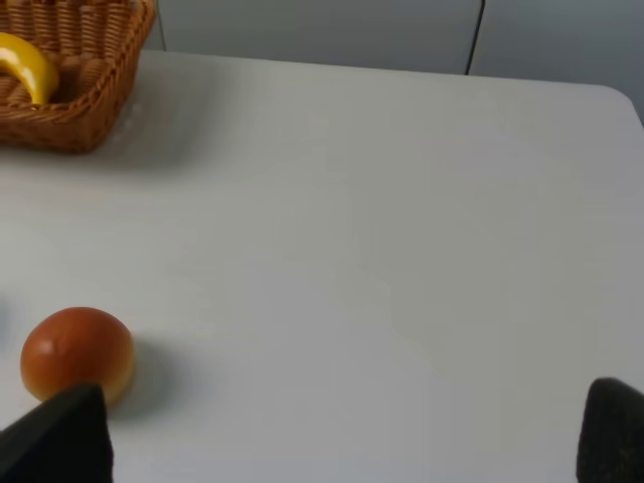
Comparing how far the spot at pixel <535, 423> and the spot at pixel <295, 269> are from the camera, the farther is the spot at pixel <295, 269>.
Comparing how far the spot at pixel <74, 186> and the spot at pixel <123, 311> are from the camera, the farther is the spot at pixel <74, 186>.
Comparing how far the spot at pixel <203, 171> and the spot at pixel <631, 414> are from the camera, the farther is the spot at pixel <203, 171>.
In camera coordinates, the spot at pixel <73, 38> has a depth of 61.6 cm.
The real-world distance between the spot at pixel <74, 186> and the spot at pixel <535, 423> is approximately 40.4 cm.
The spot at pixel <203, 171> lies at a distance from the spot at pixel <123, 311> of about 15.5 cm.
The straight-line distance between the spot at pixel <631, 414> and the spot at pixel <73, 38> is 64.0 cm.
